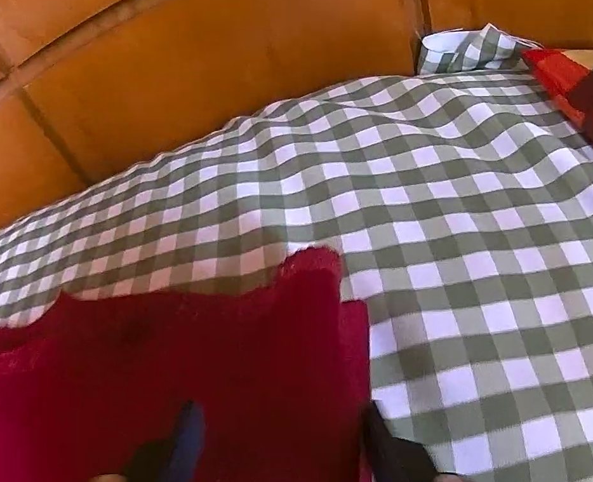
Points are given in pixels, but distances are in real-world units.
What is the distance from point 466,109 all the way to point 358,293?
161 millimetres

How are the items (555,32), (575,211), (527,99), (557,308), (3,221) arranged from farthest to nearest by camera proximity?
(3,221) → (555,32) → (527,99) → (575,211) → (557,308)

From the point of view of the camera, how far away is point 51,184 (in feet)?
1.336

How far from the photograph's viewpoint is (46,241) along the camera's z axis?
29.1 cm

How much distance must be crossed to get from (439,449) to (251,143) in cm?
23.5

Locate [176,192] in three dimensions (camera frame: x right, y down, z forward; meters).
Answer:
(-0.084, -0.036, 0.269)

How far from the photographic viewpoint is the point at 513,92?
0.263m

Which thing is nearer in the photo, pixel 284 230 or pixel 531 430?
pixel 531 430

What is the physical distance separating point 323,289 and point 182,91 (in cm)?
29.4

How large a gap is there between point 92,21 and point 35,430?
13.83 inches

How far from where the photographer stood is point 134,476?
72mm

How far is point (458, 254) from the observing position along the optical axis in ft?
0.592

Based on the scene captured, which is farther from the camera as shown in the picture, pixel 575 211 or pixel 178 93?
pixel 178 93

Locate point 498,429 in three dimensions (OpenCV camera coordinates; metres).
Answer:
(0.077, 0.066, 0.120)

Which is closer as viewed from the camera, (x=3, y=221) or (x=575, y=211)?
(x=575, y=211)

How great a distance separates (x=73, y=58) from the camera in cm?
31.9

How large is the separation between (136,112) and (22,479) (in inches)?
13.76

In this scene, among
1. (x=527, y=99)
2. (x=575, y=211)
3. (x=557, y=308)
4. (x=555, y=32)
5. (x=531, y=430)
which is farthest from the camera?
(x=555, y=32)

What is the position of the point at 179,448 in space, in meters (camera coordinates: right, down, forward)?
(-0.031, 0.053, 0.089)

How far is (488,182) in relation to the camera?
0.210 meters

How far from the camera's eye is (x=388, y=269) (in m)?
0.184

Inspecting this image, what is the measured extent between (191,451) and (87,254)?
0.202 metres

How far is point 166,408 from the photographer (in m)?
0.143
